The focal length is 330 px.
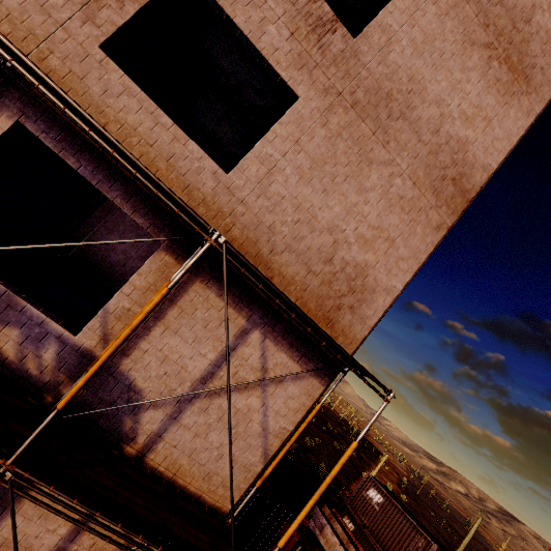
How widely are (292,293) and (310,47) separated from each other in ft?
16.3

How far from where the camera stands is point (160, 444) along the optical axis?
6.26 m

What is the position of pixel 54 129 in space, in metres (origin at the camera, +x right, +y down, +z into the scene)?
(-3.66, -2.40, 5.57)

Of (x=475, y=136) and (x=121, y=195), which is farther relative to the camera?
(x=475, y=136)

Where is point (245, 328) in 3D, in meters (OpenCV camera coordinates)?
(-0.60, 1.09, 6.66)

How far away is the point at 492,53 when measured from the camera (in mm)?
8144

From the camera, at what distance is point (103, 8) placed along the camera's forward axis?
5716 millimetres

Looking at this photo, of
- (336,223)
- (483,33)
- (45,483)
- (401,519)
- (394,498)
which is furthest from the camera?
(394,498)

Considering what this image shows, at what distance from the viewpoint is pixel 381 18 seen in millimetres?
7239

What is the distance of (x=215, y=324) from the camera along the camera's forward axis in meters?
6.48

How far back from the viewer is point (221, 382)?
21.5ft

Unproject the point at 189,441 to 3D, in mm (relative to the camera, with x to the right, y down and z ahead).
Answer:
(-1699, 3275, 6418)

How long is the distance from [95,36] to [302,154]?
4.07m

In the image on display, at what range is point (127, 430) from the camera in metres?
6.08

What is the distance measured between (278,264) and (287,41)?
4376mm

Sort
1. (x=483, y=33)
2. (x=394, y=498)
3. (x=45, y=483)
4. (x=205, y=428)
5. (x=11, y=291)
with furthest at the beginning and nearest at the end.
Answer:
1. (x=394, y=498)
2. (x=483, y=33)
3. (x=205, y=428)
4. (x=11, y=291)
5. (x=45, y=483)

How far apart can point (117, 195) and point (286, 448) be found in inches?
232

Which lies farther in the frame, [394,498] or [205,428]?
[394,498]

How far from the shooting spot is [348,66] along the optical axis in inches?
278

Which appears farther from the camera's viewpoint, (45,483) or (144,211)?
(144,211)

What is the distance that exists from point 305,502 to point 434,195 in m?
23.4

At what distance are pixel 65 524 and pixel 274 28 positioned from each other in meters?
10.0

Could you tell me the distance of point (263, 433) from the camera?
270 inches
